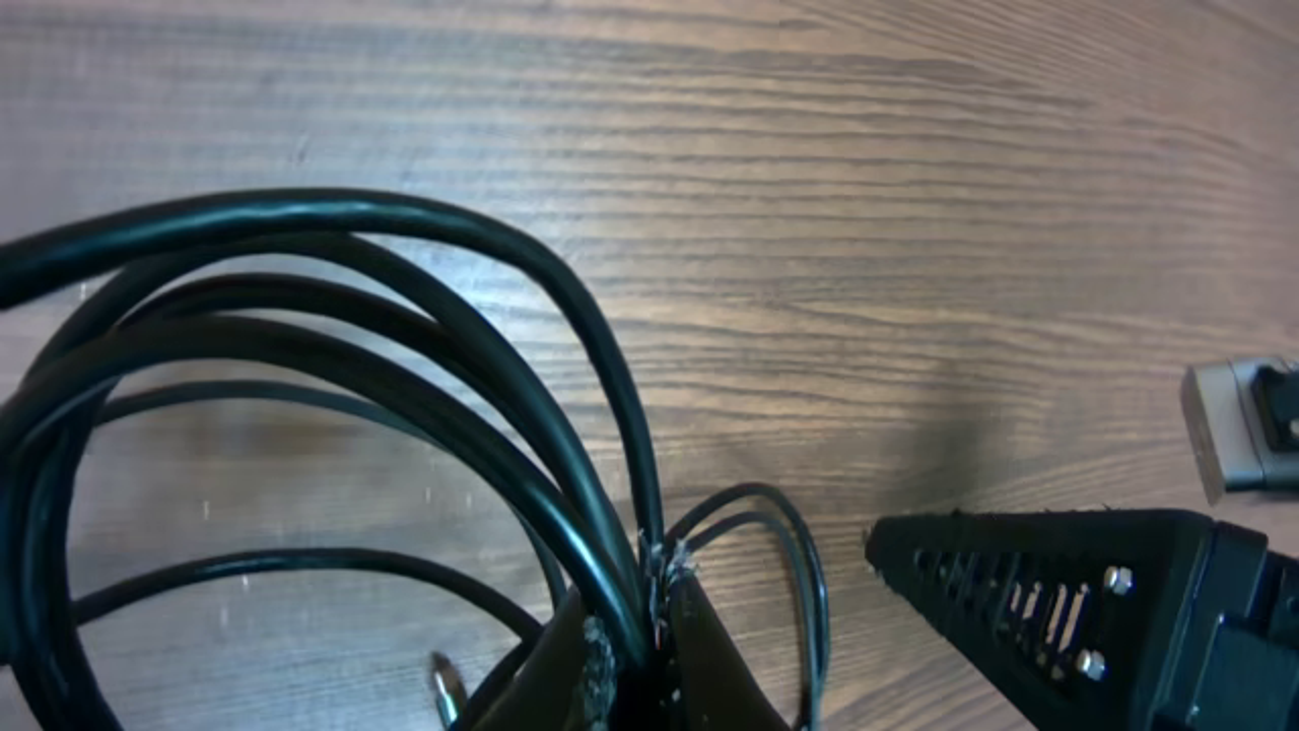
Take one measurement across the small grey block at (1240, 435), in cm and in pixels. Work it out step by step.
Real span ~ 3.8 cm
Opposite edges: (1240, 360), (1240, 490)
Apparent span = 490 - 360 = 130 px
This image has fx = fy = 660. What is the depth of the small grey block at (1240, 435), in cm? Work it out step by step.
Distance from the camera = focal length * real span / apparent span = 660 * 3.8 / 130 = 19.3 cm
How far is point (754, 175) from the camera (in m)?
0.262
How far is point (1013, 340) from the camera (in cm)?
33.1
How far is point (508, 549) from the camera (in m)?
0.218
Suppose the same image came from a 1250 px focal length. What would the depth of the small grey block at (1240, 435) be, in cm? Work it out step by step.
Distance from the camera = focal length * real span / apparent span = 1250 * 3.8 / 130 = 36.5 cm
